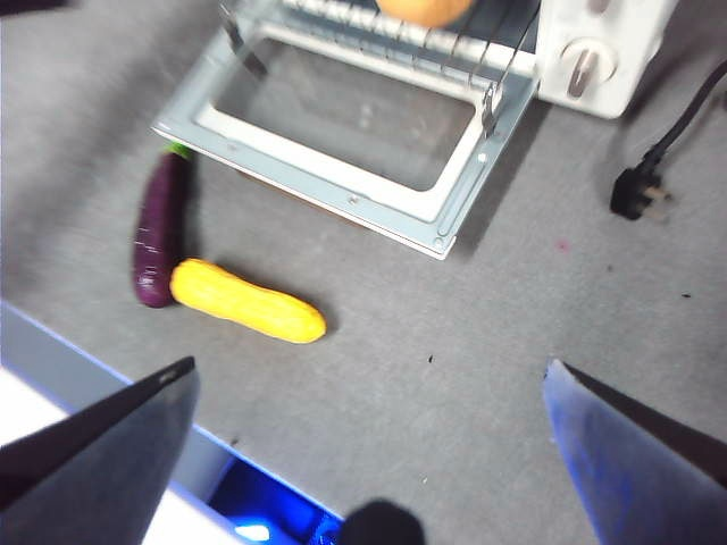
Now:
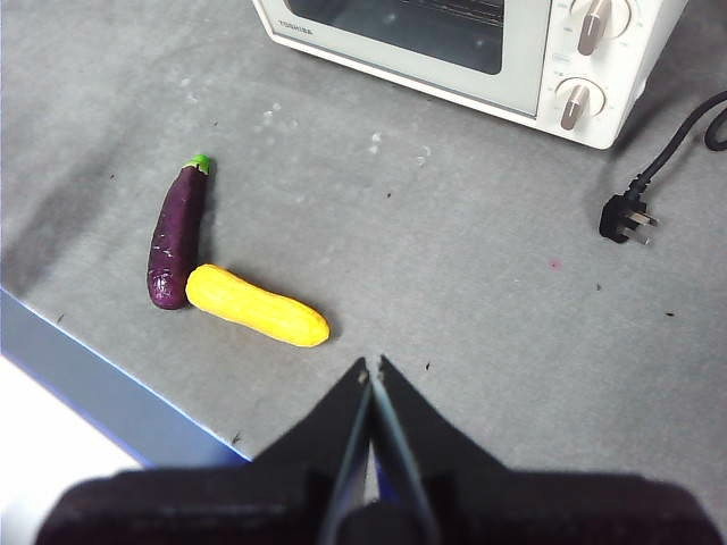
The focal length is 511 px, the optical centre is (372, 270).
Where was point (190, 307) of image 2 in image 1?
[178, 305]
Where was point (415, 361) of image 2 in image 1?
[417, 354]
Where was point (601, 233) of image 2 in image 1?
[612, 209]
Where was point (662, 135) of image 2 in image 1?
[677, 98]
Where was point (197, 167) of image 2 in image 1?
[177, 153]
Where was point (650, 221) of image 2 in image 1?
[665, 196]
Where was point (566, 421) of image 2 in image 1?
hidden
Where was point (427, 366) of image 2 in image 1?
[430, 359]
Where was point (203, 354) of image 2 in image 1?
[196, 353]
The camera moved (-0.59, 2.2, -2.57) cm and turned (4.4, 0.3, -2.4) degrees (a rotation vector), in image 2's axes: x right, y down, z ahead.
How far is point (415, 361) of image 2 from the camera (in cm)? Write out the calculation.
In image 1: (417, 354)
Lens distortion: small
Without the rotation = (417, 354) rotated by (-4.4, -0.3, 2.4) degrees = (411, 397)
Shift in y = 397 − 361 = 36 px
Pixels from centre = 397 − 270 = 127 px
Depth = (focal length × move down − pixels from centre × move ahead) / shift = (511 × 2.2 − 127 × (-2.57)) / 36 = (1124.2 − (-326.39)) / 36 = 1450.59 / 36 = 40.3 cm
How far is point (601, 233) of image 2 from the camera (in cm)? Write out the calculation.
In image 1: (612, 209)
Lens distortion: small
Without the rotation = (612, 209) rotated by (-4.4, -0.3, 2.4) degrees = (609, 259)
Shift in y = 259 − 233 = 26 px
Pixels from centre = 259 − 270 = -11 px
Depth = (focal length × move down − pixels from centre × move ahead) / shift = (511 × 2.2 − (-11) × (-2.57)) / 26 = (1124.2 − 28.27) / 26 = 1095.93 / 26 = 42.2 cm
